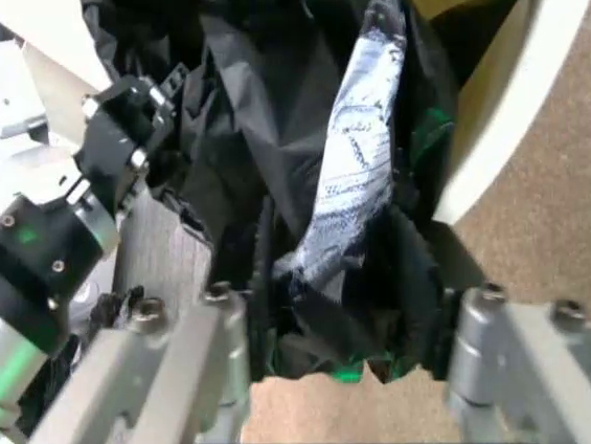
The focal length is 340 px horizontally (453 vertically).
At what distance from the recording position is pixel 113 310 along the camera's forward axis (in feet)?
3.033

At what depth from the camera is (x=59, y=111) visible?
925mm

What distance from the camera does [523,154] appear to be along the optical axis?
51.6cm

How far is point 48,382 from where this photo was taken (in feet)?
3.477
